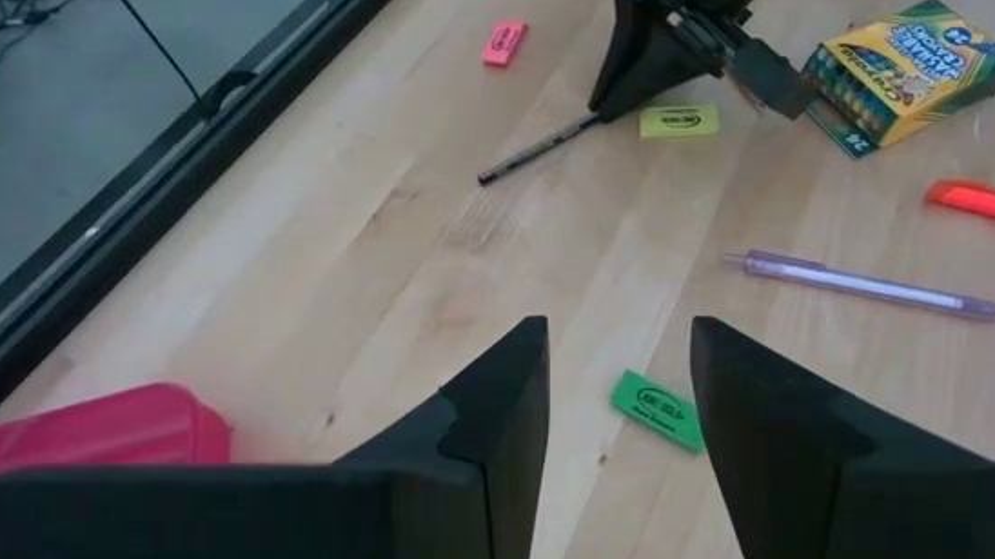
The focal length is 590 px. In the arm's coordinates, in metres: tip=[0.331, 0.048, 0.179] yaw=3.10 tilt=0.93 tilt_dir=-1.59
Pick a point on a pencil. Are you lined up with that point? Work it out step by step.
Pencil: at (549, 146)
Spot straight below the gripper: (606, 511)
Offset right in the picture ≈ -0.030 m
Offset up in the picture ≈ 0.214 m
Picture right, in the arm's axes = (cos(yaw), sin(yaw)) = (cos(3.10), sin(3.10)) = (-0.999, 0.042)
Picture up, in the arm's axes = (-sin(yaw), cos(yaw)) = (-0.042, -0.999)
Move = offset right × picture right + offset up × picture up = -0.030 × (-0.999, 0.042) + 0.214 × (-0.042, -0.999) = (0.021, -0.215) m
New position = tip + move = (0.331, 0.048) + (0.021, -0.215) = (0.352, -0.167) m
Distance to move = √(0.021² + (-0.215)²) = 0.216 m
Lined up (within 0.02 m)? 0.216 ≥ 0.02, so no
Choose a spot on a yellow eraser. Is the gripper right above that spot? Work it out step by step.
Yellow eraser: at (678, 122)
Spot straight below the gripper: (606, 511)
Offset right in the picture ≈ 0.054 m
Offset up in the picture ≈ 0.228 m
Picture right, in the arm's axes = (cos(yaw), sin(yaw)) = (cos(3.10), sin(3.10)) = (-0.999, 0.042)
Picture up, in the arm's axes = (-sin(yaw), cos(yaw)) = (-0.042, -0.999)
Move = offset right × picture right + offset up × picture up = 0.054 × (-0.999, 0.042) + 0.228 × (-0.042, -0.999) = (-0.064, -0.226) m
New position = tip + move = (0.331, 0.048) + (-0.064, -0.226) = (0.267, -0.178) m
Distance to move = √((-0.064)² + (-0.226)²) = 0.235 m
Lined up (within 0.02 m)? 0.235 ≥ 0.02, so no
